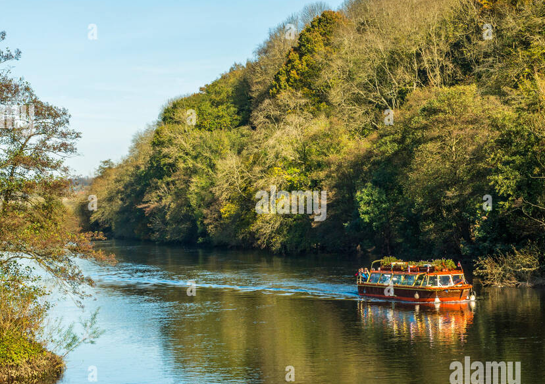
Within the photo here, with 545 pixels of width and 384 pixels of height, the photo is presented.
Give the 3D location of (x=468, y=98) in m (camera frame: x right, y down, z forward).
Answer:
(15.61, -7.41, 64.64)

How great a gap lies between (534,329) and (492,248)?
66.6 feet

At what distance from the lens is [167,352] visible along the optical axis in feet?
118

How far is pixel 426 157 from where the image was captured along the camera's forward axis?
6435 cm

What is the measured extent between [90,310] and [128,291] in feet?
34.4

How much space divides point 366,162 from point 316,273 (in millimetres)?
16738

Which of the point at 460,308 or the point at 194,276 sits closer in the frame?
the point at 460,308

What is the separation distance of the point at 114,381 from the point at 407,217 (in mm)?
44434

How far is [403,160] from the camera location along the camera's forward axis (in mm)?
72873

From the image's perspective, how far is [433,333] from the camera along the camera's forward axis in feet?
129

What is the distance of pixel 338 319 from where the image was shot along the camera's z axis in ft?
145

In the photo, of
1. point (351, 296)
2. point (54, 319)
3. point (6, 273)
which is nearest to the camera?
point (6, 273)

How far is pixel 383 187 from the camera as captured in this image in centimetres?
7472

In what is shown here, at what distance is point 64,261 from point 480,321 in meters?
22.2

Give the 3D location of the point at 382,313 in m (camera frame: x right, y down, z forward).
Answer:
(6.34, 7.02, 46.41)

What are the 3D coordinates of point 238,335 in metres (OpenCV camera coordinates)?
(-1.68, 7.10, 39.86)

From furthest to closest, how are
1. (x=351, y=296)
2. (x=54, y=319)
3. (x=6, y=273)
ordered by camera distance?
(x=351, y=296) > (x=54, y=319) > (x=6, y=273)

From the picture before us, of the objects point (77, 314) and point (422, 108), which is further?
point (422, 108)

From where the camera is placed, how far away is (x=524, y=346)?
33963 millimetres

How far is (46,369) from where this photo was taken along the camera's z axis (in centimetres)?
2815

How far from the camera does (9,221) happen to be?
29.2m

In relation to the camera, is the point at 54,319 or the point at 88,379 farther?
the point at 54,319

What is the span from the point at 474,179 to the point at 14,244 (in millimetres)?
38478
